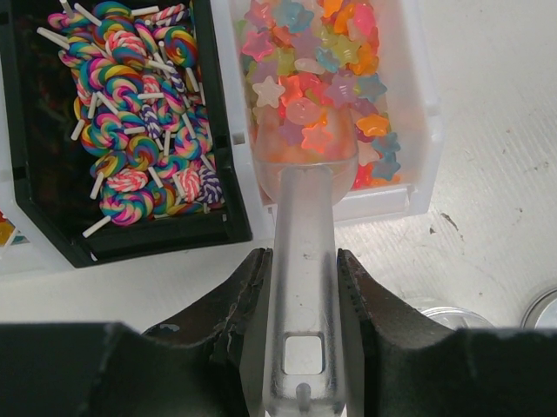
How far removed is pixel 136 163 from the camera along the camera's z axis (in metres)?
0.28

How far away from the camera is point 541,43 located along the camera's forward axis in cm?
28.6

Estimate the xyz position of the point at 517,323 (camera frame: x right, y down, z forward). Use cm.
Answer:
(18.2, 8.8, 27.0)

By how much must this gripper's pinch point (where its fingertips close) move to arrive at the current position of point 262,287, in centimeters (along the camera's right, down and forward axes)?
(-1.6, 0.3, -3.8)

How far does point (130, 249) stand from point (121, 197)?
0.04 meters

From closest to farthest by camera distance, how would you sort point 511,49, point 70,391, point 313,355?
1. point 70,391
2. point 313,355
3. point 511,49

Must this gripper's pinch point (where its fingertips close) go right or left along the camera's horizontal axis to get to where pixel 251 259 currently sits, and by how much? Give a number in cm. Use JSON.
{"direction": "left", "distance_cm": 2.0}

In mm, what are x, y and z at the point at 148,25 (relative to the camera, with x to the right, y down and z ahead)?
(-85, -121, 257)

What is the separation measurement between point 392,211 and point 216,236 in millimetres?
119

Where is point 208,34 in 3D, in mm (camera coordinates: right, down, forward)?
(-40, -100, 221)

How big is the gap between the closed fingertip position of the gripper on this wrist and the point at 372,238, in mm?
147

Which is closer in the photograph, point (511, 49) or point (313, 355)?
point (313, 355)

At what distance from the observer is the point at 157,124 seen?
0.27 meters

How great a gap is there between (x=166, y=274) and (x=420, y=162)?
198 mm

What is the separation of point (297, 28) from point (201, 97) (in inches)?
3.32

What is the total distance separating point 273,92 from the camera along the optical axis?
0.831 feet

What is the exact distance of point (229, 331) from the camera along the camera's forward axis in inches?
2.92

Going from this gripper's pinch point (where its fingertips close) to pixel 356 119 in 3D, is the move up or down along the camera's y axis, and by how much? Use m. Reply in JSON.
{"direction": "up", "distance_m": 0.083}

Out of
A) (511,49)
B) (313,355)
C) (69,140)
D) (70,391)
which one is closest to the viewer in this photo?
(70,391)

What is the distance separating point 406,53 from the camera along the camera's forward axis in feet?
0.72

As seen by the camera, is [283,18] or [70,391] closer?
[70,391]

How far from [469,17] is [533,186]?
14.4 centimetres

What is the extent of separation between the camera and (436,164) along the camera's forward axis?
222 millimetres

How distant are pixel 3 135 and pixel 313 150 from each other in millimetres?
176

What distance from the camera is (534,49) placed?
11.24 inches

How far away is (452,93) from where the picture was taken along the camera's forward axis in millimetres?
287

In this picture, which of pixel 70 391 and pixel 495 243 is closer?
pixel 70 391
